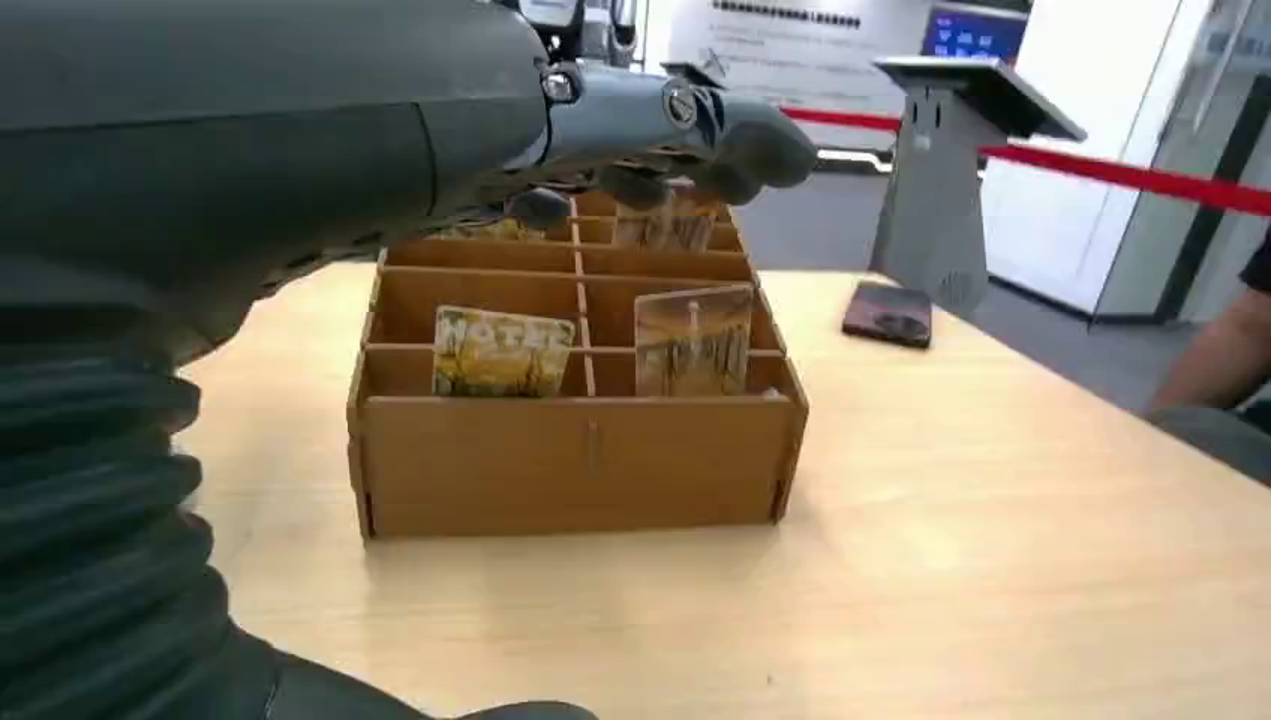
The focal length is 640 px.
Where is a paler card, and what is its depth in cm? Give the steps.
Position in the image: (691, 342)
Opposite edges: (634, 340), (750, 340)
Size in the image = 750 - 634 = 116 px
Real size ~ 5.8 cm
Distance from the camera = focal length * real size / size in the image = 640 * 5.8 / 116 = 32.0 cm
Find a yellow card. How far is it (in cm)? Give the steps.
Position in the image: (504, 351)
Opposite edges: (432, 349), (566, 361)
Size in the image = sqrt((566 - 432)**2 + (361 - 349)**2) = 135 px
Real size ~ 5.7 cm
Distance from the camera = focal length * real size / size in the image = 640 * 5.7 / 135 = 27.0 cm
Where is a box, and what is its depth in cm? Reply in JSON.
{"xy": [579, 458], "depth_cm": 30.0}
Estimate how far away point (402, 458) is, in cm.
28.4
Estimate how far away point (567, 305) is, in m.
0.349
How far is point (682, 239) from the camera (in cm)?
37.2
